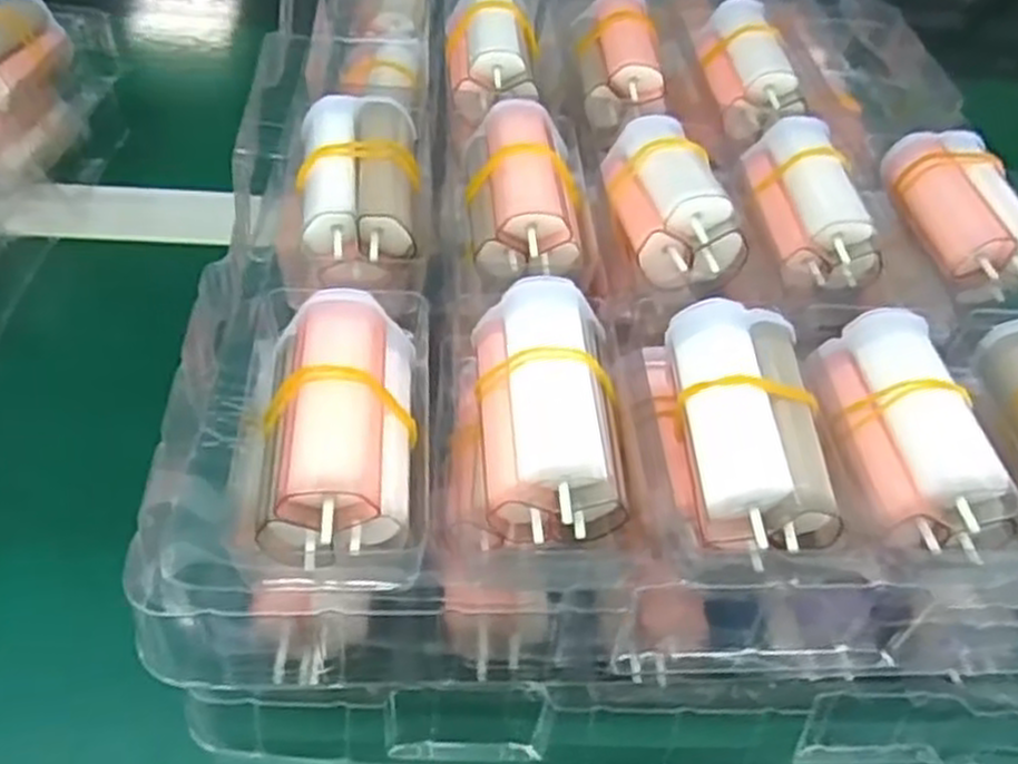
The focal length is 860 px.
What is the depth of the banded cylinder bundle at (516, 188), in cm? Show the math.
Edge pixels: (514, 98), (526, 273)
True span ~ 5.8 cm
Span in the image = sqrt((526 - 514)**2 + (273 - 98)**2) = 175 px
Distance = focal length * true span / span in the image = 860 * 5.8 / 175 = 28.5 cm
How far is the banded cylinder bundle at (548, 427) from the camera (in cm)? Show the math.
Edge pixels: (533, 275), (563, 542)
True span ~ 7.0 cm
Span in the image = sqrt((563 - 533)**2 + (542 - 275)**2) = 269 px
Distance = focal length * true span / span in the image = 860 * 7.0 / 269 = 22.4 cm
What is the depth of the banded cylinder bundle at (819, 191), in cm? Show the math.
Edge pixels: (775, 121), (848, 288)
True span ~ 6.4 cm
Span in the image = sqrt((848 - 775)**2 + (288 - 121)**2) = 182 px
Distance = focal length * true span / span in the image = 860 * 6.4 / 182 = 30.2 cm
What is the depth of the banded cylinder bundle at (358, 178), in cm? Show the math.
Edge pixels: (370, 96), (371, 263)
True span ~ 5.4 cm
Span in the image = sqrt((371 - 370)**2 + (263 - 96)**2) = 167 px
Distance = focal length * true span / span in the image = 860 * 5.4 / 167 = 27.8 cm
